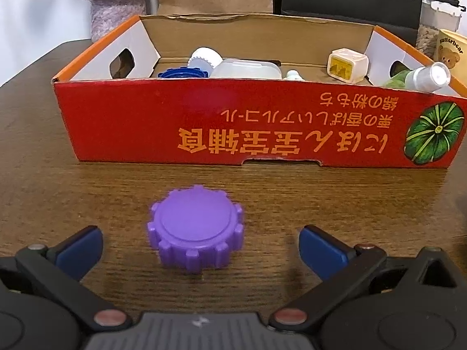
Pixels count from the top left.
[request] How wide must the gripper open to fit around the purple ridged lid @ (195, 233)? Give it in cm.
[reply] 5.2 cm
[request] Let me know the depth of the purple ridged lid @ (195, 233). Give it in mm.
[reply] 156 mm
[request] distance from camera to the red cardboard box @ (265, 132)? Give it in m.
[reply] 0.206 m
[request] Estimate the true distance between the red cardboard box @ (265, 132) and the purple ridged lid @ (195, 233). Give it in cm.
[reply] 8.8 cm
